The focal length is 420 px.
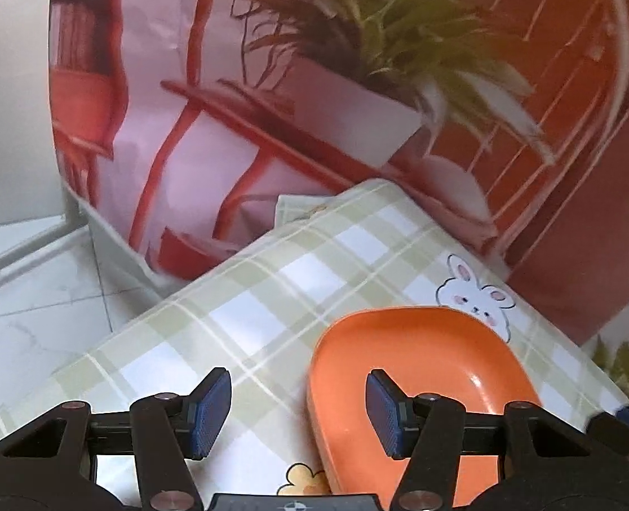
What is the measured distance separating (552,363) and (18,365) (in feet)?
2.73

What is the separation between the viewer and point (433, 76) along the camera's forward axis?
1.037 ft

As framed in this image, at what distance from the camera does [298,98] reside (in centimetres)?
40.6

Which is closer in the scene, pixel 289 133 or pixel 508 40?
pixel 508 40

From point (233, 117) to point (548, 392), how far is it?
1.385 ft

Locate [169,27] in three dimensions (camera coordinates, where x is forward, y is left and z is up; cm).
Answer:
(42.1, 16.5, 26.9)

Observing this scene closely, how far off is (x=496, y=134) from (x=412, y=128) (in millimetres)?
78

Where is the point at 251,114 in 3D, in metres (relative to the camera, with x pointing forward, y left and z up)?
(0.448, 0.069, 0.158)

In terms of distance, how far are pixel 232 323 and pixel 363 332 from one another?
7.3 cm

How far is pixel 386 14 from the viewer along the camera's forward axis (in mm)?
304

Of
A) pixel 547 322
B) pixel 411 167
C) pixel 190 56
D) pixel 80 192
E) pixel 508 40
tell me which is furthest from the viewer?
pixel 80 192

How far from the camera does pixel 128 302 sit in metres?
0.81

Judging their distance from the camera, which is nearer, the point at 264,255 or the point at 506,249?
the point at 264,255

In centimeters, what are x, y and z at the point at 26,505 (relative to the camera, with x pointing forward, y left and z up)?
(4.5, 4.5, -3.9)

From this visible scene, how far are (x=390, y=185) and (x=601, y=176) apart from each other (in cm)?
20.3

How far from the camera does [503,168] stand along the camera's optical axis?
1.080 feet

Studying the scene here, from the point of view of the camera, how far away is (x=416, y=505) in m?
0.06

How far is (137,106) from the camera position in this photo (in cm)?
51.4

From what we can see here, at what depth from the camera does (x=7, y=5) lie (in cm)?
52.1

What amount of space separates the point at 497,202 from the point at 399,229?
97 mm

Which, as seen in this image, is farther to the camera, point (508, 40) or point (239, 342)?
point (508, 40)

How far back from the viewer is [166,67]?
45.9cm

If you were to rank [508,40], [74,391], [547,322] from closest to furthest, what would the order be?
1. [74,391]
2. [508,40]
3. [547,322]
